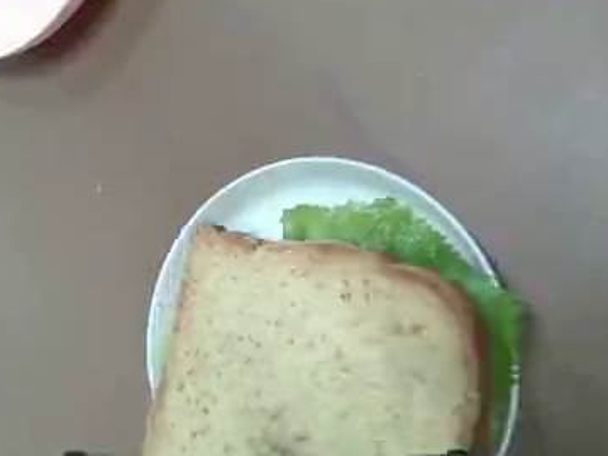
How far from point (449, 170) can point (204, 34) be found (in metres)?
0.154

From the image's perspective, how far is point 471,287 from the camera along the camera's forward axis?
25.2cm

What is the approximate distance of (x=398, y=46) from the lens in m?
0.300

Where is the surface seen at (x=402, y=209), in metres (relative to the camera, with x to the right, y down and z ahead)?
(0.042, -0.008, 0.279)

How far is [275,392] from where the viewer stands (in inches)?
9.62

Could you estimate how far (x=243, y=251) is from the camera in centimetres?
26.4

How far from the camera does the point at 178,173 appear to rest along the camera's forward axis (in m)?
0.356

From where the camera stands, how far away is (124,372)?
1.212 feet

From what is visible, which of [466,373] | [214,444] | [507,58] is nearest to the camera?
[466,373]

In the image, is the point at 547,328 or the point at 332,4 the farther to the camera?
the point at 332,4

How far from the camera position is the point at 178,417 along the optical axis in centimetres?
26.3

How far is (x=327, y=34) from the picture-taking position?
1.042 ft

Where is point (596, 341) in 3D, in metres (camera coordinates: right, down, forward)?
(0.116, 0.045, 0.256)

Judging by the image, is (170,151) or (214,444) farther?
(170,151)

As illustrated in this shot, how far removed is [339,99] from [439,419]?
0.160 metres

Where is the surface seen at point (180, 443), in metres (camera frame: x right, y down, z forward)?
(-0.050, 0.087, 0.261)

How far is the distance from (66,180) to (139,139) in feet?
0.198

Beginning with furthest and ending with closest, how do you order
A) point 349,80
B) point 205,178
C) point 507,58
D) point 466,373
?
1. point 205,178
2. point 349,80
3. point 507,58
4. point 466,373

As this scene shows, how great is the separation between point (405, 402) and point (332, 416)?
0.091 feet

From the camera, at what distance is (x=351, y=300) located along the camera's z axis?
23.7 cm

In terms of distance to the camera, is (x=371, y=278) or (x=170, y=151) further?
(x=170, y=151)

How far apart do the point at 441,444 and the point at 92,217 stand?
25.2 cm

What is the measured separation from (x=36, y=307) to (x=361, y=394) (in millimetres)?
256
